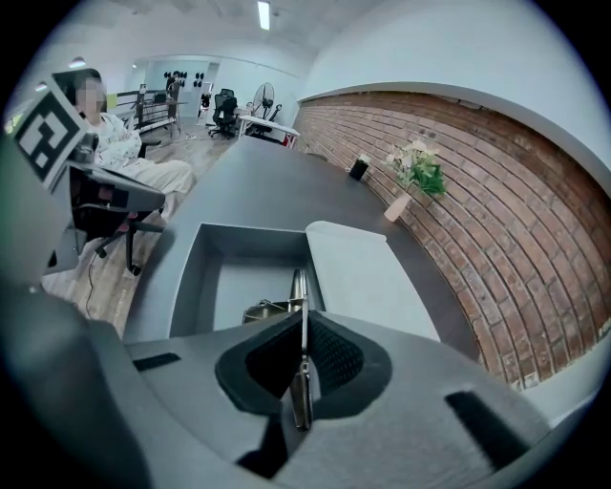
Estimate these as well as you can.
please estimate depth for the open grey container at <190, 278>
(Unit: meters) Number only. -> 0.111
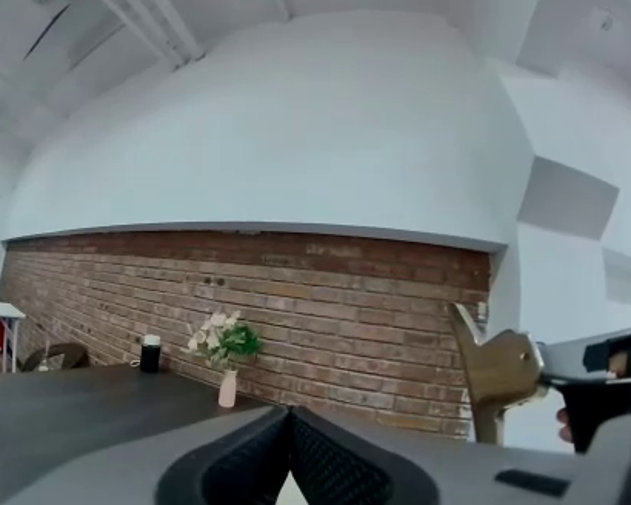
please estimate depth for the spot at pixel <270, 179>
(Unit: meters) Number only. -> 0.892
